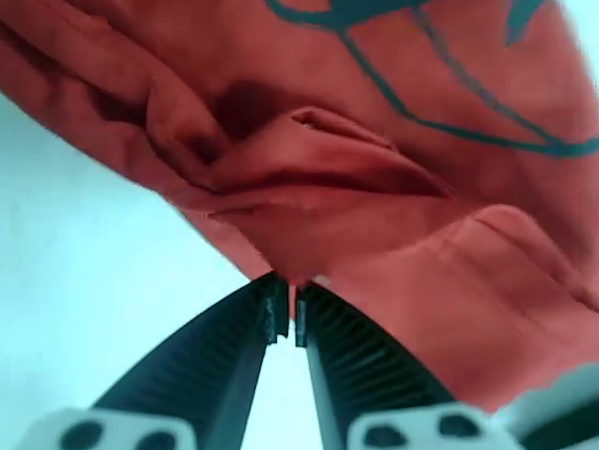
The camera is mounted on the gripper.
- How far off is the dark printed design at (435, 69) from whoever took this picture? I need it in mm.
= 132
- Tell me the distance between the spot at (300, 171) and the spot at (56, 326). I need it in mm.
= 131
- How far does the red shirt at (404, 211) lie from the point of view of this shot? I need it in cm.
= 14.4
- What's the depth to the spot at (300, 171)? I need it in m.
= 0.140
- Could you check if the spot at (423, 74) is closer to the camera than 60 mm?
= no
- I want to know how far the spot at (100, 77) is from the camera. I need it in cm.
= 13.7
